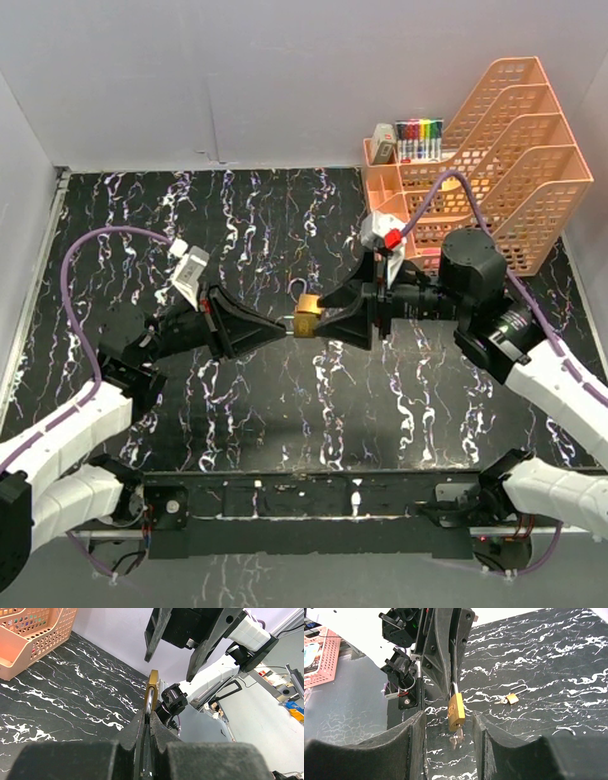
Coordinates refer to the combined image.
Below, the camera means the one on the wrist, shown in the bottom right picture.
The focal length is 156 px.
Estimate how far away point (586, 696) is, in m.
0.433
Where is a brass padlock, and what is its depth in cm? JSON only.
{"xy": [456, 712], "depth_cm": 16.6}
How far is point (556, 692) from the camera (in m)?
0.455
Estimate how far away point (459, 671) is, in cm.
20.7
